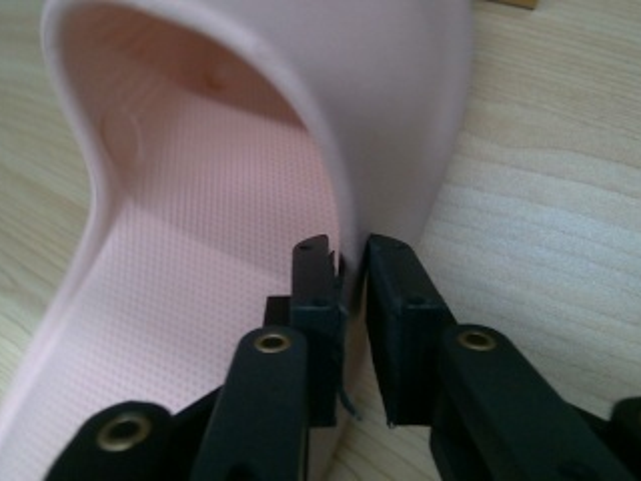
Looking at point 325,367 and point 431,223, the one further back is point 431,223.
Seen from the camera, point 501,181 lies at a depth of 14.8cm.
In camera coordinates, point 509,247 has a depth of 14.0cm.
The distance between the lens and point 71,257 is 15.9cm.
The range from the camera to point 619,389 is 12.2cm.
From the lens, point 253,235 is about 15.5cm away.
